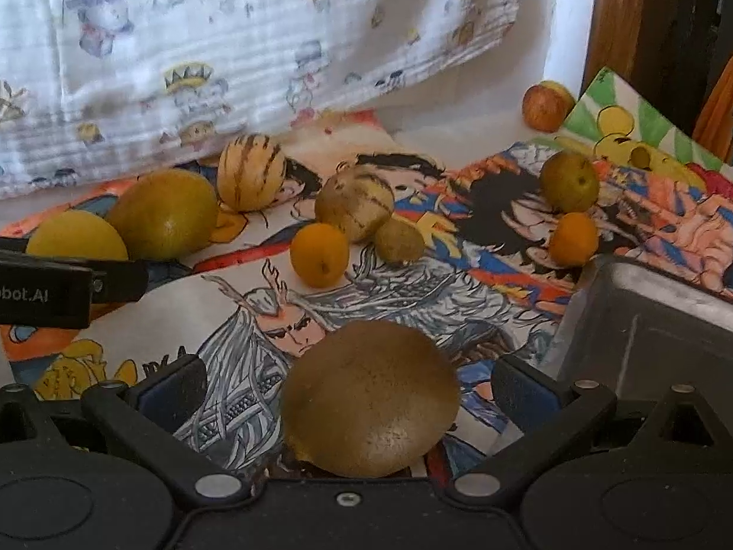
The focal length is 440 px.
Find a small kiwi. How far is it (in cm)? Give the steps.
Pixel: (399, 238)
Opposite edges: (381, 226), (415, 260)
Size in pixels = √((415 - 381)² + (260 - 226)²) = 48 px
Actual size ≈ 2.8 cm
Distance from the camera = focal length × actual size / size in pixels = 440 × 2.8 / 48 = 25.7 cm
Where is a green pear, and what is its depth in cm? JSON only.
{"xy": [570, 182], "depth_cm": 30.9}
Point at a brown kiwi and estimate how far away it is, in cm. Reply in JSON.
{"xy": [371, 398], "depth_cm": 13.6}
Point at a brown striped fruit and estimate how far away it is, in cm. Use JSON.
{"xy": [354, 205], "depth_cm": 25.9}
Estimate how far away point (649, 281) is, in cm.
24.7
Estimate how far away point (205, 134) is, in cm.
31.4
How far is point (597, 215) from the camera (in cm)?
34.0
